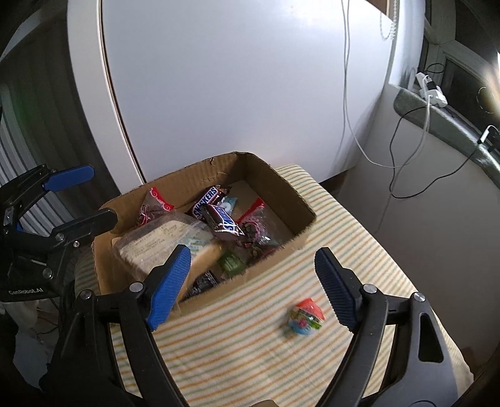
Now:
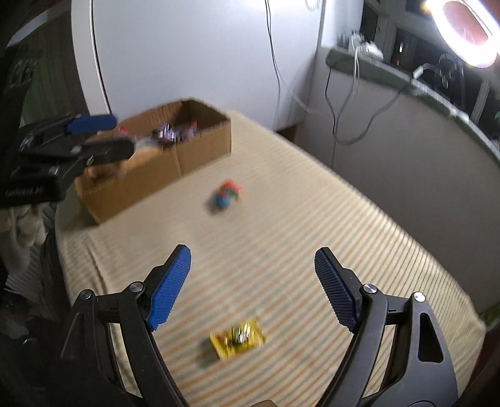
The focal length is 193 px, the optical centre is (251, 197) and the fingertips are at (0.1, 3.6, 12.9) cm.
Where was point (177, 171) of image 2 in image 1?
[242, 282]
